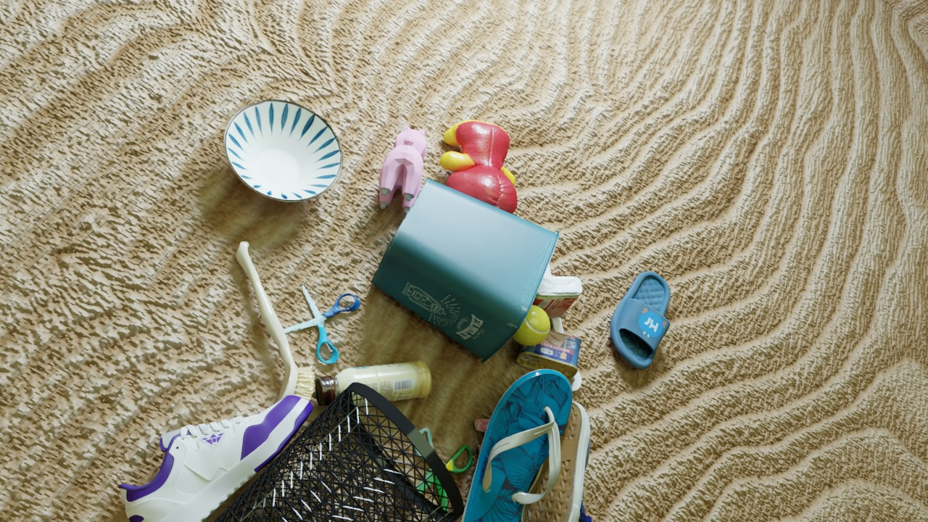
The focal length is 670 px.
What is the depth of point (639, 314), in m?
1.194
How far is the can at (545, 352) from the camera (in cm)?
109.7
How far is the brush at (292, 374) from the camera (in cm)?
93.2
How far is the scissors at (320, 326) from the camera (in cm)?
98.7
